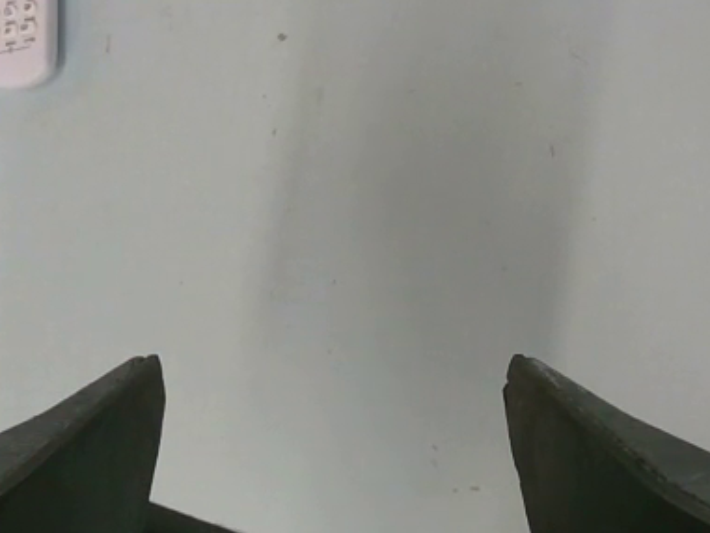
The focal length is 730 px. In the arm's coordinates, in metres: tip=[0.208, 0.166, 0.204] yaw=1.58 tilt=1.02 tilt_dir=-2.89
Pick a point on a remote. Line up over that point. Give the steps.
Remote: at (28, 25)
Going straight down, the gripper lands at: (492, 361)
Error right in the picture ≈ -0.255 m
Error up in the picture ≈ 0.192 m
Picture right, in the arm's axes = (cos(yaw), sin(yaw)) = (cos(1.58), sin(1.58)) = (-0.009, 1.000)
Picture up, in the arm's axes = (-sin(yaw), cos(yaw)) = (-1.000, -0.009)
Move = error right × picture right + error up × picture up = -0.255 × (-0.009, 1.000) + 0.192 × (-1.000, -0.009) = (-0.190, -0.257) m
Goal = tip + move = (0.208, 0.166) + (-0.190, -0.257) = (0.018, -0.091) m
Length of the move = √((-0.190)² + (-0.257)²) = 0.320 m
Lined up before the move (within 0.02 m)? 0.320 ≥ 0.02, so no
